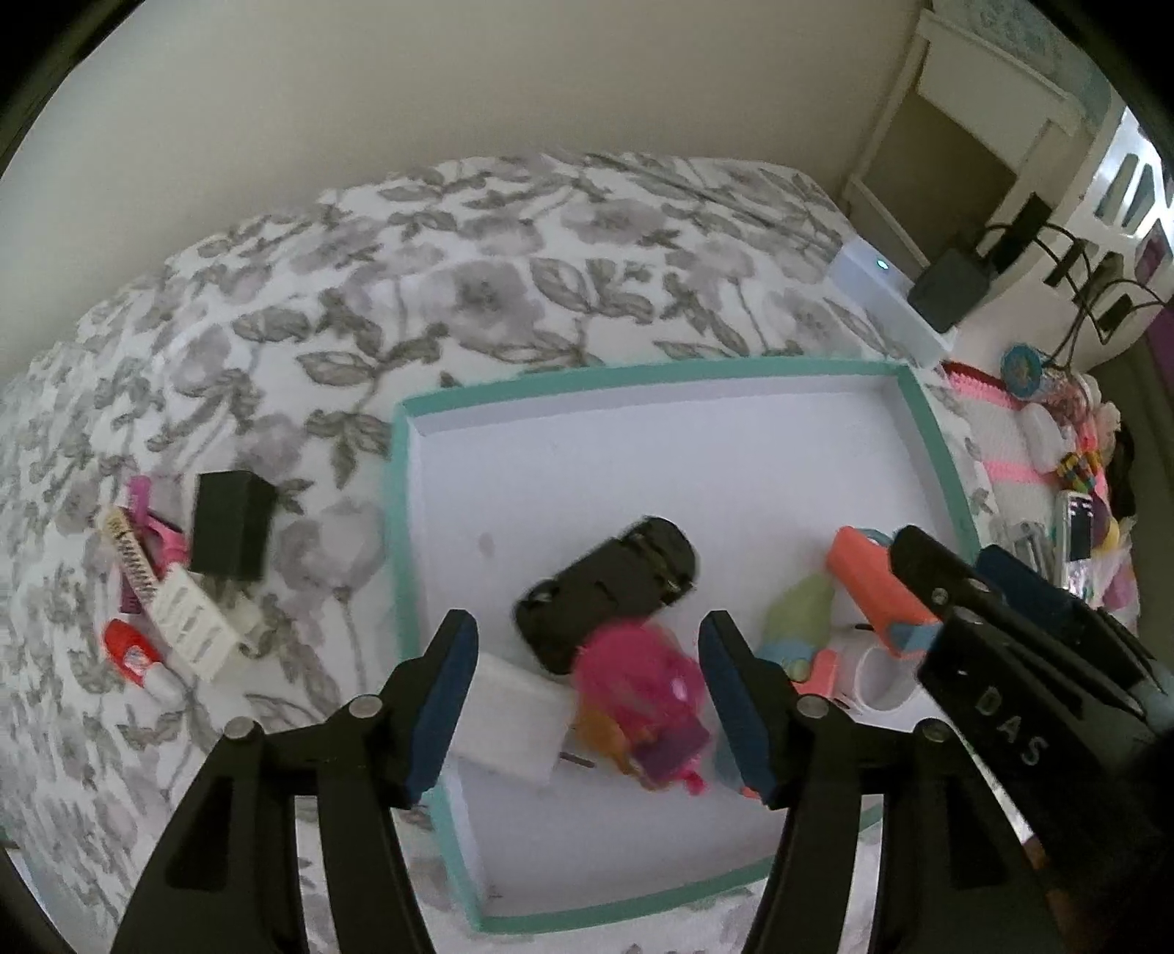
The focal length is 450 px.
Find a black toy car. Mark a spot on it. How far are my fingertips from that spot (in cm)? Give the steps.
Where the fingertips would meet: at (584, 621), depth ≈ 13.1 cm
Black toy car: at (642, 571), depth ≈ 16.7 cm
Forward = object depth − fingertip depth = 16.7 − 13.1 = 3.6 cm
Right of the fingertips ≈ 2.2 cm
Down from the fingertips ≈ -1.0 cm
Total distance = √(forward² + right² + down²) = √(3.6² + 2.2² + (-1.0)²) = 4.3 cm
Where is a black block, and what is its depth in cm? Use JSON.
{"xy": [234, 501], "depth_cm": 16.4}
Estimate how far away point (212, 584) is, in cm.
16.5
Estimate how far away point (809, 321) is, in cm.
25.6
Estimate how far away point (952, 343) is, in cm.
23.7
